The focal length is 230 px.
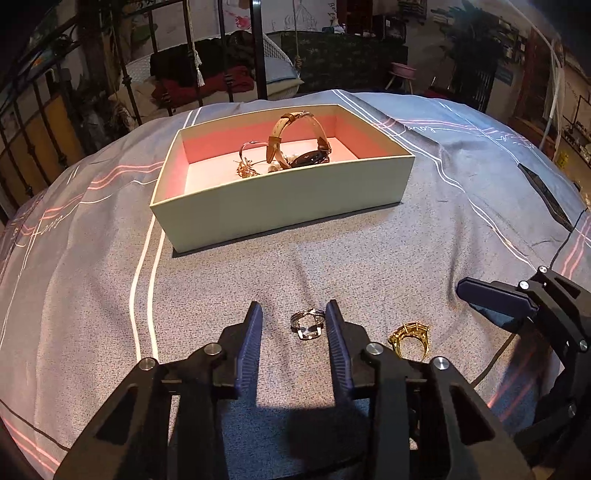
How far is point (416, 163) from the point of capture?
8.72 inches

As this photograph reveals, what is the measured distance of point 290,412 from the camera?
89 mm

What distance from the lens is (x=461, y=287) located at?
116 mm

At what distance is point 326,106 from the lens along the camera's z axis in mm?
240

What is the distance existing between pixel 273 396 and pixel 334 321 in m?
0.049

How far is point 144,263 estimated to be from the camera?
147 millimetres

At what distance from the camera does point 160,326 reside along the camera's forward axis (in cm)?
11.4

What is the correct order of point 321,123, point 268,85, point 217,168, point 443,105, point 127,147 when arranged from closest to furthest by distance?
point 217,168 < point 321,123 < point 127,147 < point 443,105 < point 268,85

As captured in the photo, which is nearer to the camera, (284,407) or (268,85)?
(284,407)

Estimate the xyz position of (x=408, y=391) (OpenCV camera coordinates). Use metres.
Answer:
(0.040, 0.051, 0.062)

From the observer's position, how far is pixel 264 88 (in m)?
0.687

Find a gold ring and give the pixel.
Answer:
(409,339)

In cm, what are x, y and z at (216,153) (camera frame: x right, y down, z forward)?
(-9.6, -11.7, 24.8)

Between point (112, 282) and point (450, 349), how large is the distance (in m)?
0.232

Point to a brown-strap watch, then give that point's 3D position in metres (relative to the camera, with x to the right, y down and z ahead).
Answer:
(301, 142), at (0.008, -0.135, 0.266)

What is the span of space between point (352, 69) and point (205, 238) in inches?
109.84

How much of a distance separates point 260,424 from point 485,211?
0.271m

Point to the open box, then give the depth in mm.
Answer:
[280, 192], 145 mm

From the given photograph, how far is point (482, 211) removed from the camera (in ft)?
0.584

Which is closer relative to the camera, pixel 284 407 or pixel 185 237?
pixel 284 407

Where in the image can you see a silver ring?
[307,325]
